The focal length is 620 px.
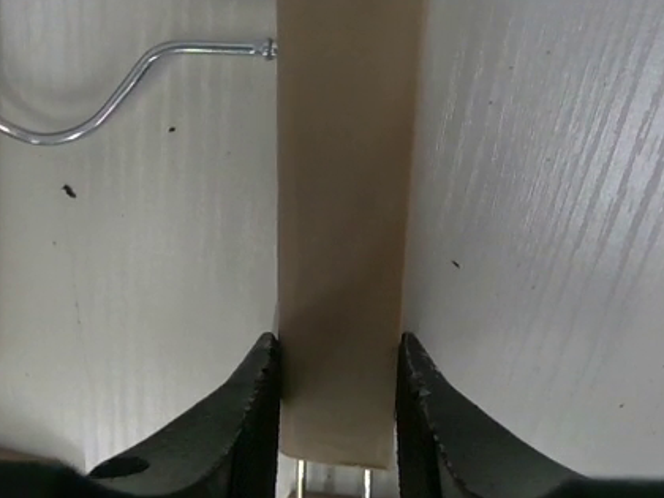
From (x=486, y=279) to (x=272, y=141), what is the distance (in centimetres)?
5.7

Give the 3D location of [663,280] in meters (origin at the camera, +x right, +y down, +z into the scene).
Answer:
(0.074, 0.007, 0.134)

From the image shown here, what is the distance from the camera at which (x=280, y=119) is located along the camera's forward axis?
12.3cm

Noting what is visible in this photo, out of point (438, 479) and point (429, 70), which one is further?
point (429, 70)

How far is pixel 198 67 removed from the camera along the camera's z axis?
5.34 inches

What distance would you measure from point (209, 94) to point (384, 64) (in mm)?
42

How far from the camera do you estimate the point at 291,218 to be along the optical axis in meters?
0.13

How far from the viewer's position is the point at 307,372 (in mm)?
140

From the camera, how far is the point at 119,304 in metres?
0.16

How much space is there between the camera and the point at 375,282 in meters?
0.13

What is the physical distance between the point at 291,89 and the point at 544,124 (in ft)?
0.17

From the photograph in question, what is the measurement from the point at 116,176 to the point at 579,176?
0.10m

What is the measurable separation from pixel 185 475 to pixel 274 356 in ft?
0.19

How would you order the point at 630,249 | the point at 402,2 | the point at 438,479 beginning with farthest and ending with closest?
the point at 630,249
the point at 402,2
the point at 438,479

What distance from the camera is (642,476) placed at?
0.495 feet

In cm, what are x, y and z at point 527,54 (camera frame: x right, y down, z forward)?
(3.9, -3.9, 12.4)

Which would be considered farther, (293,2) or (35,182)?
(35,182)

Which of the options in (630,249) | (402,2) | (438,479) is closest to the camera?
(438,479)

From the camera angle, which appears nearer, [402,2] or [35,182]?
[402,2]

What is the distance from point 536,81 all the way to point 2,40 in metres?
0.12

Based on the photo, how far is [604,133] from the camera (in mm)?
126

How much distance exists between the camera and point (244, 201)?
144mm

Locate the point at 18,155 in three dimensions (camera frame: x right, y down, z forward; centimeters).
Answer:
(-7.4, -2.2, 15.0)
